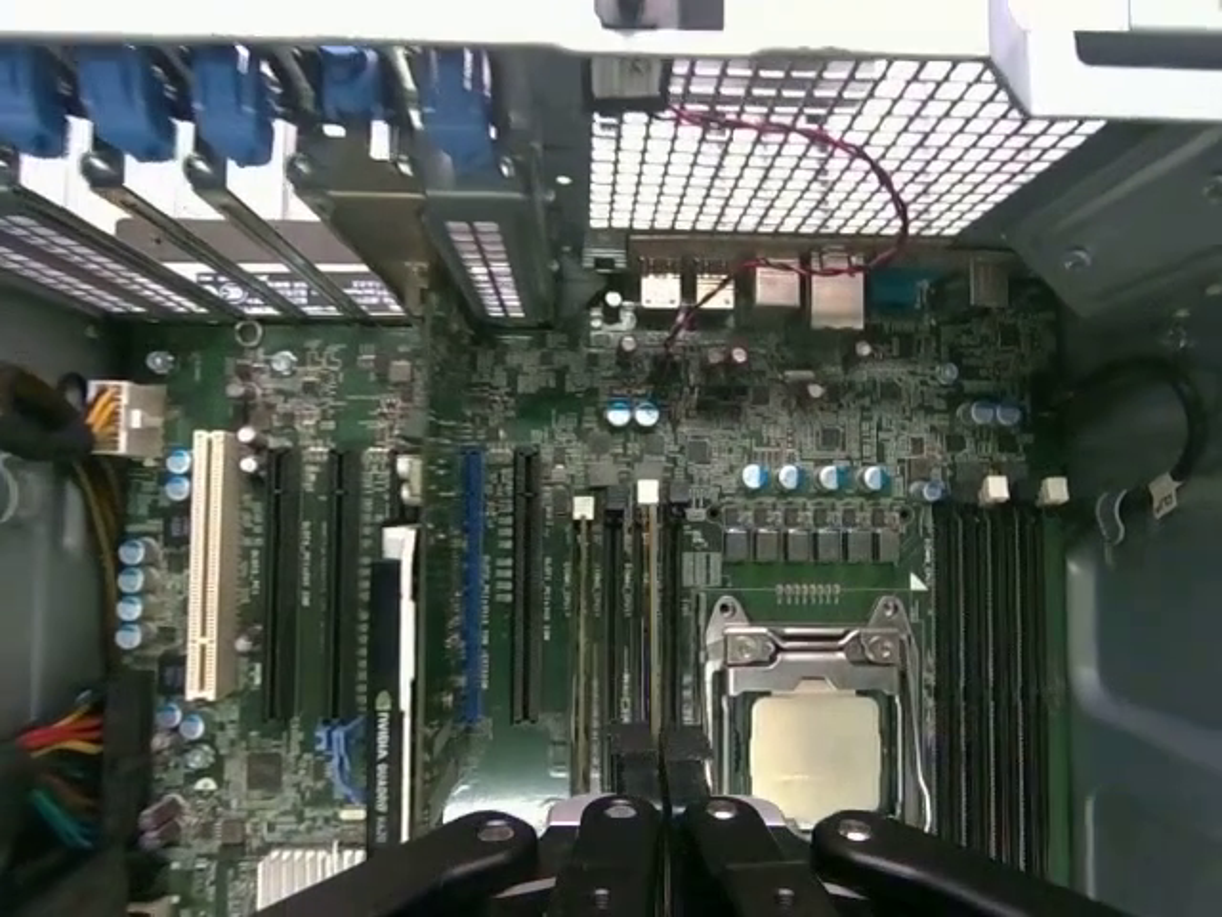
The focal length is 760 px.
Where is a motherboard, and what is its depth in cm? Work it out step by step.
Location: (493, 549)
Opposite edges: (120, 618), (1054, 568)
Size in the image = sqrt((1054 - 120)**2 + (618 - 568)**2) = 935 px
Real size ~ 31.3 cm
Distance from the camera = focal length * real size / size in the image = 760 * 31.3 / 935 = 25.4 cm
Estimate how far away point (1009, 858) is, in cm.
25.4
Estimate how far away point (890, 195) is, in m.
0.195
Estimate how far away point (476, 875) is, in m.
0.092
